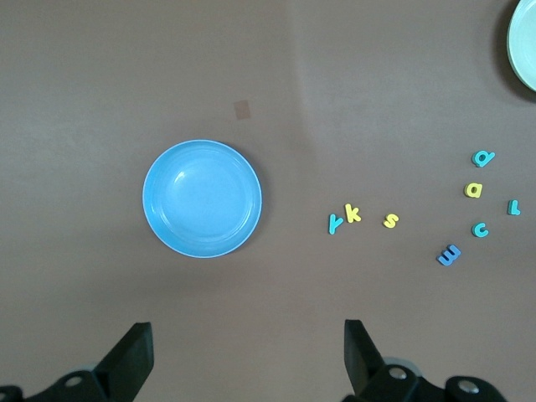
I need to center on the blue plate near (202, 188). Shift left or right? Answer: Left, I think.
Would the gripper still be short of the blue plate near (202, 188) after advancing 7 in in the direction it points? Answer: Yes.
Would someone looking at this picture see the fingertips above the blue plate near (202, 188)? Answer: No.
